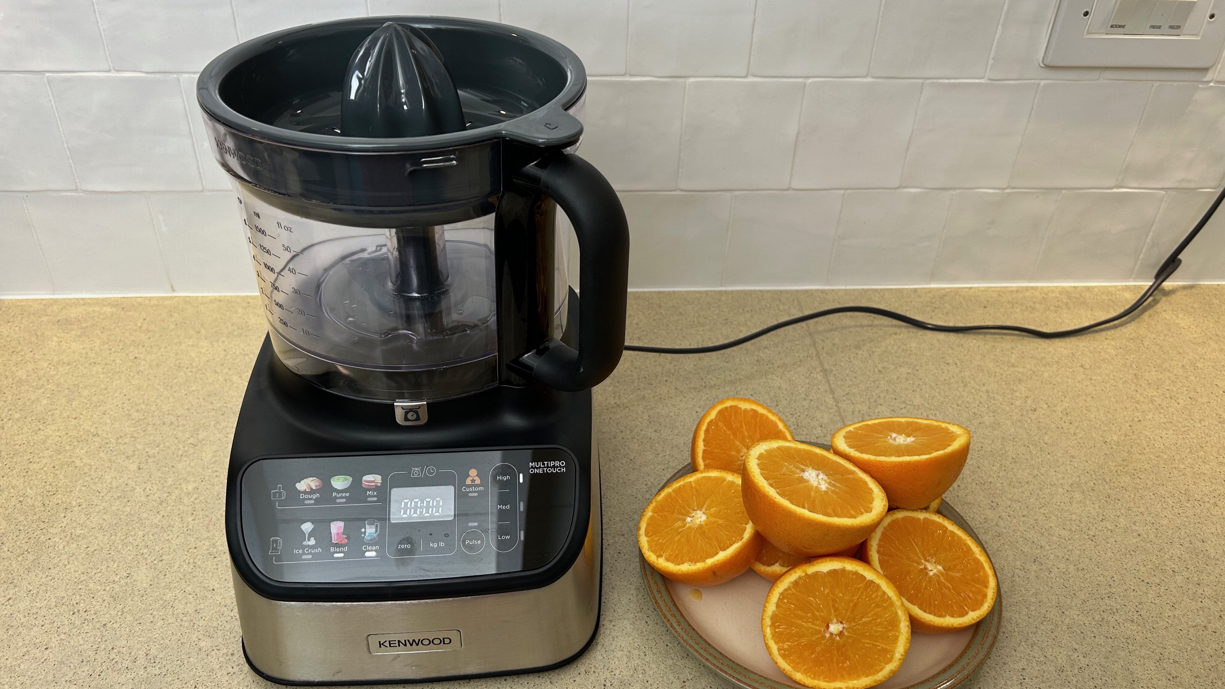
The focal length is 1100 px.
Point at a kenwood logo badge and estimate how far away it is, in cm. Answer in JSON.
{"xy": [414, 641], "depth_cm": 58.2}
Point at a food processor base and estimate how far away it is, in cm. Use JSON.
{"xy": [409, 622], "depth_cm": 57.4}
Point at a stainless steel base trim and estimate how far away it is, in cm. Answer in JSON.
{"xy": [478, 621], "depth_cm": 58.0}
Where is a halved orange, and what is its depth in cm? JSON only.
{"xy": [835, 624], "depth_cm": 57.6}
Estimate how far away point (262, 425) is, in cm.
60.1
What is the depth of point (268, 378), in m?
0.63
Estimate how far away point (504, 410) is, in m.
0.61
